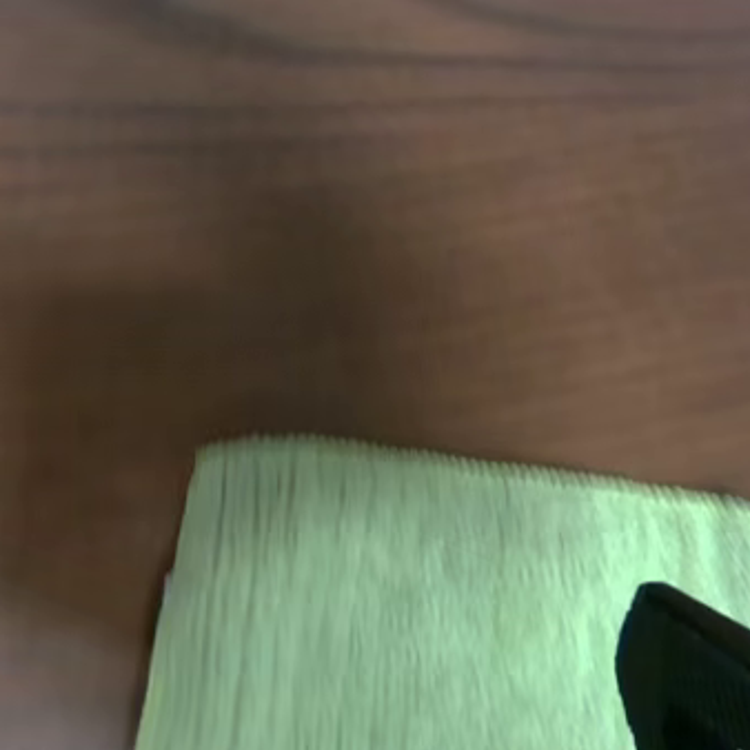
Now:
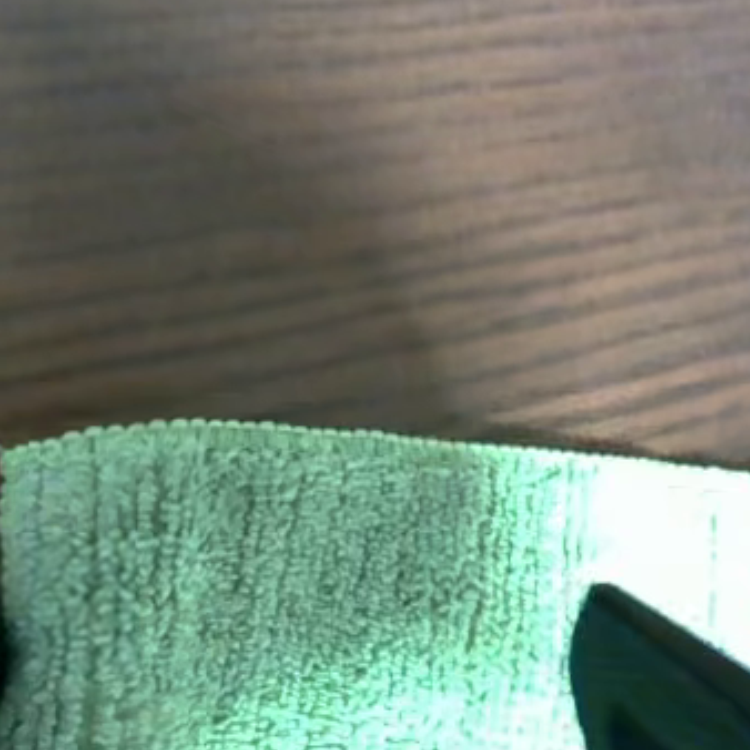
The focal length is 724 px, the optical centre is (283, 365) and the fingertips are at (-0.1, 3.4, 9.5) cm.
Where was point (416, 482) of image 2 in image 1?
[460, 486]
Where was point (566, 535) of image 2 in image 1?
[563, 530]
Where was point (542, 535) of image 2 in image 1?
[548, 533]
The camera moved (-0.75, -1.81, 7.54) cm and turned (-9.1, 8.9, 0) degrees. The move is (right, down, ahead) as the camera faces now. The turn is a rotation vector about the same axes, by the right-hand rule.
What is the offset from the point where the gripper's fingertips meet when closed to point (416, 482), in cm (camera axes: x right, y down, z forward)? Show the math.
In image 1: (460, 486)
Lens distortion: small
Without the rotation = (460, 486) rotated by (9.1, -8.9, 0) degrees = (343, 368)
Disparity in y = 368 - 482 = -114 px
Pixels from centre = 368 - 365 = 3 px
Depth = (focal length * move down - pixels from centre * move ahead) / disparity = (724 * (-1.81) - 3 * 7.54) / (-114) = (-1310.44 - 22.62) / (-114) = -1333.06 / (-114) = 11.7 cm
Right of the camera = (x - centre x) * depth / focal length = (416 - 283) * 11.7 / 724 = 2.1 cm
Down from the camera = (y - centre y) * depth / focal length = (482 - 365) * 11.7 / 724 = 1.9 cm
Offset = (right, down, depth) - fingertips = (2.1, 1.9, 11.7) - (-0.1, 3.4, 9.5) = (2.2, -1.5, 2.2) cm
Between the fingers? no
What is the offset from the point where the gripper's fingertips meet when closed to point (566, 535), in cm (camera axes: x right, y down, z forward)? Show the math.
In image 1: (563, 530)
Lens distortion: small
Without the rotation = (563, 530) rotated by (9.1, -8.9, 0) degrees = (435, 407)
Disparity in x = 435 - 566 = -131 px
Pixels from centre = 435 - 283 = 152 px
Depth = (focal length * move right - pixels from centre * move ahead) / disparity = (724 * (-0.75) - 152 * 7.54) / (-131) = (-543 - 1146.08) / (-131) = -1689.08 / (-131) = 12.9 cm
Right of the camera = (x - centre x) * depth / focal length = (566 - 283) * 12.9 / 724 = 5.0 cm
Down from the camera = (y - centre y) * depth / focal length = (535 - 365) * 12.9 / 724 = 3.0 cm
Offset = (right, down, depth) - fingertips = (5.0, 3.0, 12.9) - (-0.1, 3.4, 9.5) = (5.1, -0.4, 3.4) cm
Between the fingers? no
